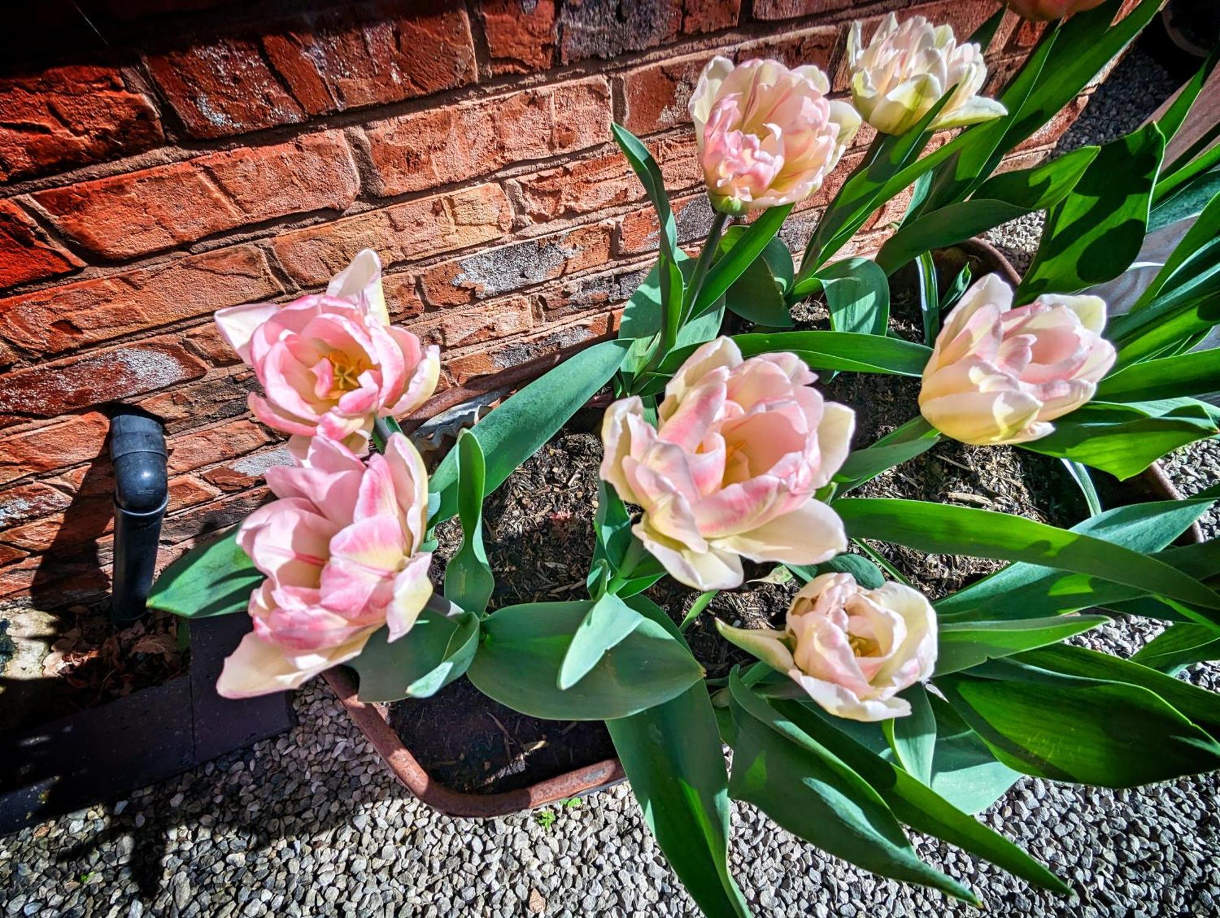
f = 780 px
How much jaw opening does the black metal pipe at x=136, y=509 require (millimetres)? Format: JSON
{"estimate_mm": 37}
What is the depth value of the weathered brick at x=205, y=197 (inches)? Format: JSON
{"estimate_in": 19.9}
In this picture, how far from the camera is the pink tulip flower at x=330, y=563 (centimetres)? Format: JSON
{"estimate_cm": 30.1}
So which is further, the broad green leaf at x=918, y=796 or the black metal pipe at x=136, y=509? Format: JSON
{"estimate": "black metal pipe"}
